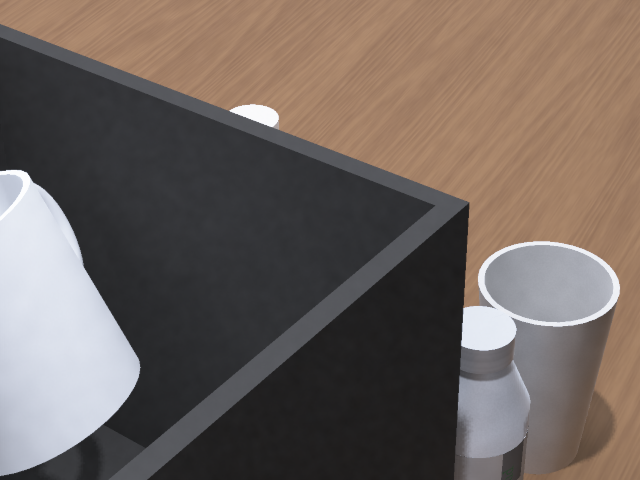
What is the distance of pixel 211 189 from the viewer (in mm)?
599

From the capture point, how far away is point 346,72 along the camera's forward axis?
3.483ft

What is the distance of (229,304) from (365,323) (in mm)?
151

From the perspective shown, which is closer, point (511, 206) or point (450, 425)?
point (450, 425)

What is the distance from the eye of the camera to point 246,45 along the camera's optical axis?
109.9 centimetres

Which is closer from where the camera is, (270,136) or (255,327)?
(270,136)

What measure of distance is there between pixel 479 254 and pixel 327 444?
390mm

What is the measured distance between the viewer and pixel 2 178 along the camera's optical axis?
0.579 meters

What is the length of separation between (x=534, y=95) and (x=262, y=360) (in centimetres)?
61.8

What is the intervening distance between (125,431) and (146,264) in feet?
0.403

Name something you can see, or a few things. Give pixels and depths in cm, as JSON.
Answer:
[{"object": "cup", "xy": [553, 347], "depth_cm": 65.9}, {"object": "bottle", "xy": [490, 400], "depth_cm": 60.7}]

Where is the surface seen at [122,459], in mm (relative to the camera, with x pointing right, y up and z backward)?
(-101, -112, -727)

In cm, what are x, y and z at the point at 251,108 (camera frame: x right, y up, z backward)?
(-3.8, 7.2, -78.2)

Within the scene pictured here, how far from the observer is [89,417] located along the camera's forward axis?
55.5 cm

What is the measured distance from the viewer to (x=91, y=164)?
643 mm

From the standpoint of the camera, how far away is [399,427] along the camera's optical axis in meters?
0.544

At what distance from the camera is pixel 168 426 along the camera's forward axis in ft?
2.329

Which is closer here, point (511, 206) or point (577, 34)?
point (511, 206)
